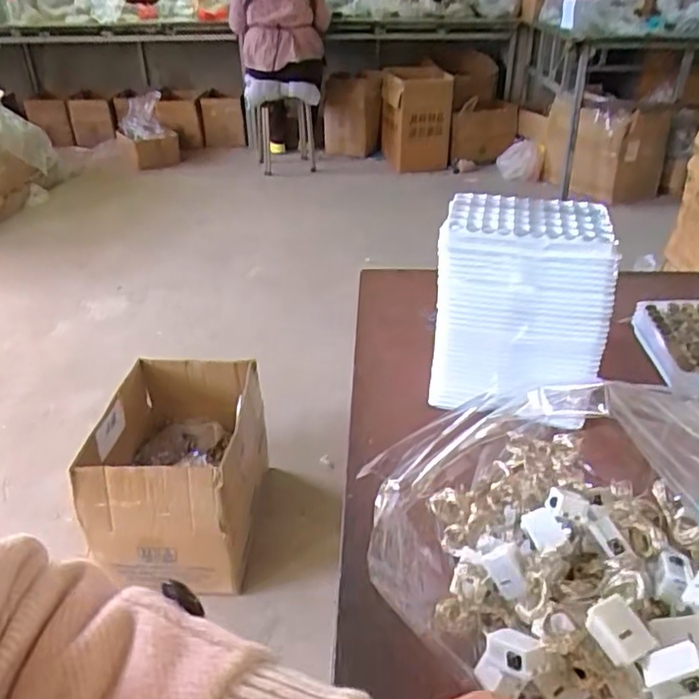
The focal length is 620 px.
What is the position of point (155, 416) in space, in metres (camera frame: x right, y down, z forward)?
(-0.444, 0.153, 1.418)

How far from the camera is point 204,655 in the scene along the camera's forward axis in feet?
0.869

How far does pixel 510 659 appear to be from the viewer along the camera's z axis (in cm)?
29.5

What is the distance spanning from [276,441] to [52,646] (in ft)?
4.487

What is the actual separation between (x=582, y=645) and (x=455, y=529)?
97 mm

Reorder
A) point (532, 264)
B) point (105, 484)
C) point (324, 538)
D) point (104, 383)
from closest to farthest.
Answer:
point (532, 264) < point (105, 484) < point (324, 538) < point (104, 383)

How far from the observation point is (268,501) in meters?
1.503

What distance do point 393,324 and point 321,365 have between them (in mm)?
1193

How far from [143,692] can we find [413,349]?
1.290 feet

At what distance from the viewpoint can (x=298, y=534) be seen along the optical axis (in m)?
1.438

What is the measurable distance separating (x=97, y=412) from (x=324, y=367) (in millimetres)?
626

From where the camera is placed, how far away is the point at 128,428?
143.6 cm

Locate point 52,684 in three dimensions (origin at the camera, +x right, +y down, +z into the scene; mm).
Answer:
(-121, 137, 253)

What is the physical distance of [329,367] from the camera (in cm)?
178.5

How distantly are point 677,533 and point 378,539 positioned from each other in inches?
6.73

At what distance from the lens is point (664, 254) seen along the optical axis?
147.0 centimetres

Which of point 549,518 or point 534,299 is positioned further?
point 534,299

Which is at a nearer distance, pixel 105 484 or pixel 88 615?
pixel 88 615

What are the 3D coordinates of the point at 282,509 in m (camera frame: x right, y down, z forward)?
(-0.159, 0.380, 1.472)

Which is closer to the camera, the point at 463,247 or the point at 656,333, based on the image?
the point at 463,247

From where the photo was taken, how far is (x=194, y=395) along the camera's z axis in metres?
1.392

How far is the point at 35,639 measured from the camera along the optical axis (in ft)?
0.884

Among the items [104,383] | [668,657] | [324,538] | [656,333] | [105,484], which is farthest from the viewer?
[104,383]
